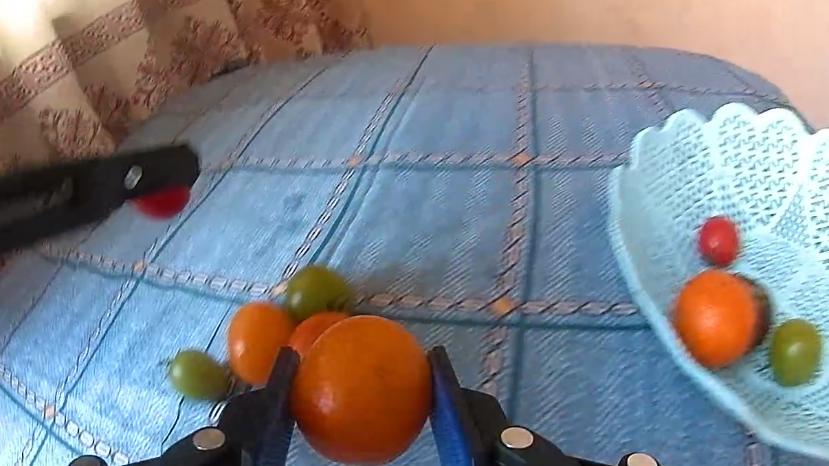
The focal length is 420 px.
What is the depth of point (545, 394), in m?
0.163
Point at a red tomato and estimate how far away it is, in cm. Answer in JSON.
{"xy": [163, 205], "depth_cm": 15.9}
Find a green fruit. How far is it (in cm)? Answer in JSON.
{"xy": [315, 289], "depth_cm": 20.5}
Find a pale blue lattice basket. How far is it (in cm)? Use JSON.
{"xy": [693, 161], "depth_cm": 18.7}
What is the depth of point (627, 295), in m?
0.181
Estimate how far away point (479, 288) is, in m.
0.213
